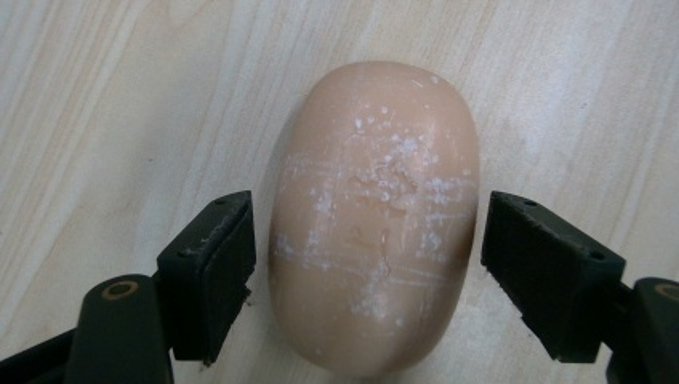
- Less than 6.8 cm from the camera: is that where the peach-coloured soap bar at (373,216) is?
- no
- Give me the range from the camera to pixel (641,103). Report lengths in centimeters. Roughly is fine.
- 12 cm
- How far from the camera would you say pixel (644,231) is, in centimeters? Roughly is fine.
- 12 cm
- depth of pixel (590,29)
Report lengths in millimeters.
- 119 mm
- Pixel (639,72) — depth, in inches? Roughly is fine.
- 5 in
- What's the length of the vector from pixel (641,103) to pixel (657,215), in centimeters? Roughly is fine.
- 4 cm
